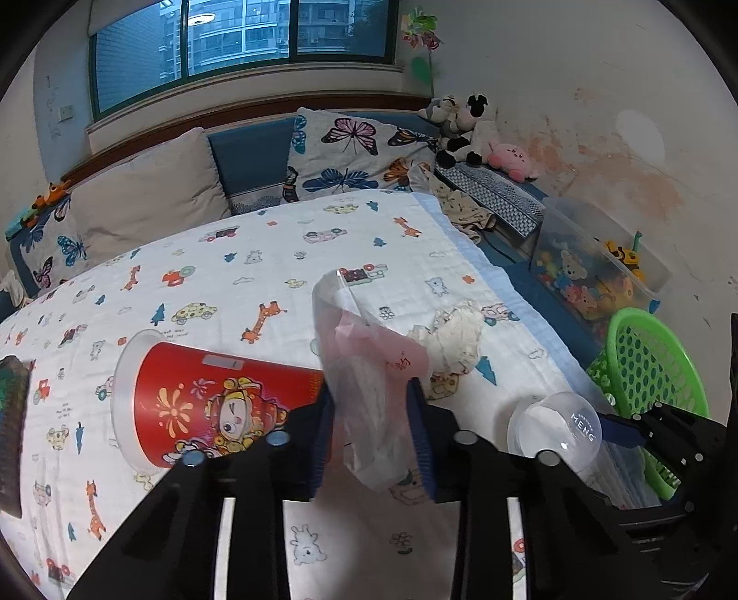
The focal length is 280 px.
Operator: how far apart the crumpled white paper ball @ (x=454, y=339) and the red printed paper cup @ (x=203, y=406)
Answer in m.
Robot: I get 0.151 metres.
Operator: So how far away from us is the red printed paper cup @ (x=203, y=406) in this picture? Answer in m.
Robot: Around 0.112 metres.
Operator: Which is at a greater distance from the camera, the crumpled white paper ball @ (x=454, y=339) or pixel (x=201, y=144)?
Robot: Pixel (x=201, y=144).
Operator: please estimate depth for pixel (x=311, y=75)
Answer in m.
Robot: The camera is 1.205 metres from pixel (x=311, y=75).
